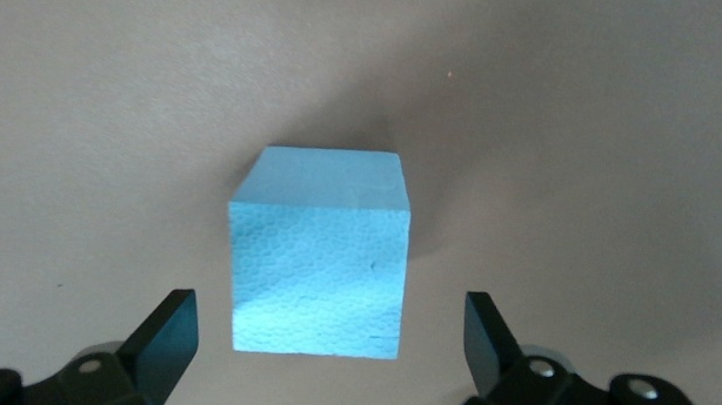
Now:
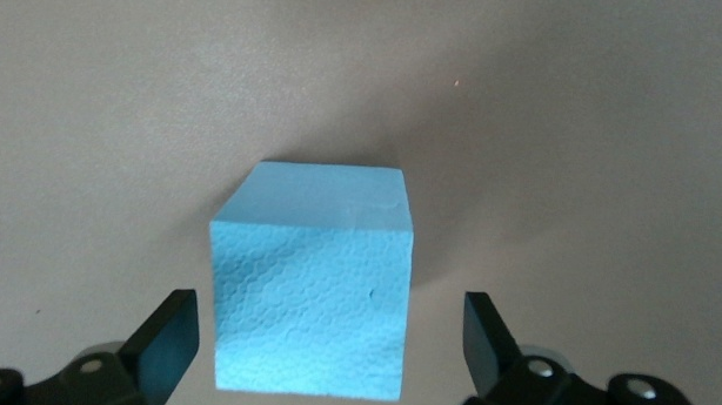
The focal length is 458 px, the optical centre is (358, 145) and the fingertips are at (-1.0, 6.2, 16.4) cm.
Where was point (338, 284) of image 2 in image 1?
[343, 257]
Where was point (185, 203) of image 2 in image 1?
[197, 184]
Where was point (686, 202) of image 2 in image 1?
[656, 183]
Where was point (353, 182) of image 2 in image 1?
[354, 166]
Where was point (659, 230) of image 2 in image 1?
[631, 208]
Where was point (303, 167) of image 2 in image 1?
[308, 151]
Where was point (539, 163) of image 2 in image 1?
[524, 147]
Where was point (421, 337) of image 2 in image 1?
[416, 305]
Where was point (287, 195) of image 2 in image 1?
[295, 178]
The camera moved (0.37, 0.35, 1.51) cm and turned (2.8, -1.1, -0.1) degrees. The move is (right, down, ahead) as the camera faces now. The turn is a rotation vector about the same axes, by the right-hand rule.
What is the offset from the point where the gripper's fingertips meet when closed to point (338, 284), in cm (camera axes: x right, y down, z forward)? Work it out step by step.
Same point in image 1: (343, 257)
Lens distortion: small
Without the rotation = (343, 257) rotated by (-2.8, 1.1, 0.1) degrees = (351, 281)
Parallax in x = 351 - 338 = 13 px
Pixels from centre = 351 - 358 = -7 px
Depth = (focal length * move right - pixels from centre * move ahead) / parallax = (458 * 0.37 - (-7) * 1.51) / 13 = (169.46 - (-10.57)) / 13 = 180.03 / 13 = 13.8 cm
Right of the camera = (x - centre x) * depth / focal length = (338 - 358) * 13.8 / 458 = -0.6 cm
Down from the camera = (y - centre y) * depth / focal length = (284 - 145) * 13.8 / 458 = 4.2 cm
From the fingertips = (right, down, depth) - fingertips = (-0.6, 4.2, 13.8) - (-1.0, 6.2, 16.4) = (0.4, -2.0, -2.6) cm
Is that point where the fingertips would close? no
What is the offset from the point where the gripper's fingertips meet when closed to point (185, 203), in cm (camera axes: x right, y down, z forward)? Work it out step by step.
Same point in image 1: (197, 184)
Lens distortion: small
Without the rotation = (197, 184) rotated by (-2.8, 1.1, 0.1) degrees = (206, 206)
Parallax in x = 206 - 185 = 21 px
Pixels from centre = 206 - 358 = -152 px
Depth = (focal length * move right - pixels from centre * move ahead) / parallax = (458 * 0.37 - (-152) * 1.51) / 21 = (169.46 - (-229.52)) / 21 = 398.98 / 21 = 19.0 cm
Right of the camera = (x - centre x) * depth / focal length = (185 - 358) * 19.0 / 458 = -7.2 cm
Down from the camera = (y - centre y) * depth / focal length = (203 - 145) * 19.0 / 458 = 2.4 cm
From the fingertips = (right, down, depth) - fingertips = (-7.2, 2.4, 19.0) - (-1.0, 6.2, 16.4) = (-6.2, -3.8, 2.6) cm
Is that point where the fingertips would close? no
